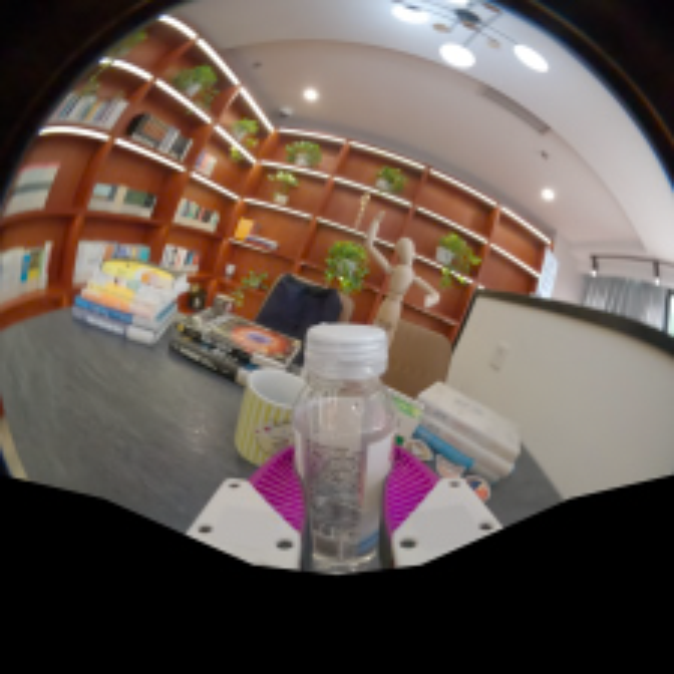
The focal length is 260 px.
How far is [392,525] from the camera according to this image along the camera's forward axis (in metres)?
0.07

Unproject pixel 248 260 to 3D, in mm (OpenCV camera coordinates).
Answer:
(-979, -815, 2654)

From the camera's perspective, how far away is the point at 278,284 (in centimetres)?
110.6

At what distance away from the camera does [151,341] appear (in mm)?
398

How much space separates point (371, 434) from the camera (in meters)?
0.09

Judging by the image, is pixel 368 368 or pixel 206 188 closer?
pixel 368 368

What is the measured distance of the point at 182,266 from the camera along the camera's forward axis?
2.03 m

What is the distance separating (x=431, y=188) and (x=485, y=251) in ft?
2.82

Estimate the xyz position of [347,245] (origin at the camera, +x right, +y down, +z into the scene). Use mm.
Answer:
(81, -830, 2321)

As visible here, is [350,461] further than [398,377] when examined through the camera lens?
No

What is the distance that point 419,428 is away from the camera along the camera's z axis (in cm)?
45.7

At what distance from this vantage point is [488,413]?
1.591 ft

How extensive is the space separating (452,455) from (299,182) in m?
2.77

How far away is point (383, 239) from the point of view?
2.46 m

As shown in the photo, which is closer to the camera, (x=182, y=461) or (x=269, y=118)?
(x=182, y=461)

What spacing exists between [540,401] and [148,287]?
1.03 m

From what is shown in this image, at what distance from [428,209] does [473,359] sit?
6.242 ft
